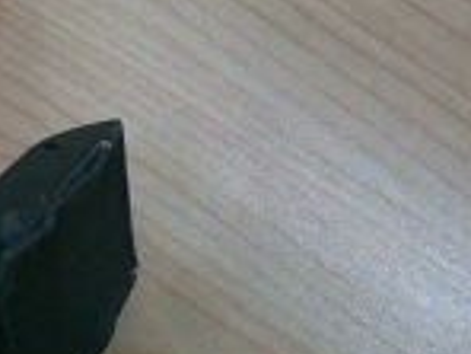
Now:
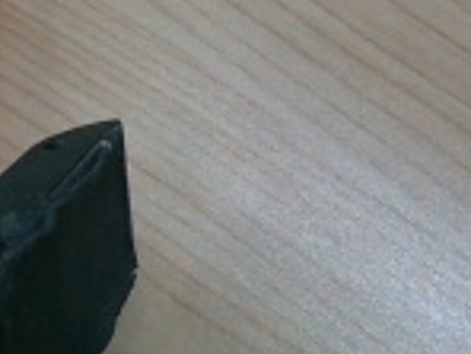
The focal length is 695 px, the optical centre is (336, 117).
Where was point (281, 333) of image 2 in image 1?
[267, 318]
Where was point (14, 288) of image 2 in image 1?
on the gripper
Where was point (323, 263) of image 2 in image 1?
[309, 248]
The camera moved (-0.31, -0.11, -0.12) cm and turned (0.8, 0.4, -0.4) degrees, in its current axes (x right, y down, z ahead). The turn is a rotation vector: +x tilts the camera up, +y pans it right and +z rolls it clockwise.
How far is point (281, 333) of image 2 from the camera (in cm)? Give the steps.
In image 1: (267, 318)
Lens distortion: small
Corrected for the turn = (267, 318) rotated by (-0.8, -0.4, 0.4) degrees = (260, 328)
Disparity in x = 260 − 281 = -21 px
Pixels from centre = 260 − 336 = -76 px
Depth = (focal length × move right − pixels from centre × move ahead) ÷ disparity = (695 × (-0.31) − (-76) × (-0.12)) ÷ (-21) = (-215.45 − 9.12) ÷ (-21) = -224.57 ÷ (-21) = 10.7 cm
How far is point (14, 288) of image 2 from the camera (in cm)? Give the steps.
In image 1: it moves with the camera, so can't triangulate
Estimated depth ≈ 6.1 cm
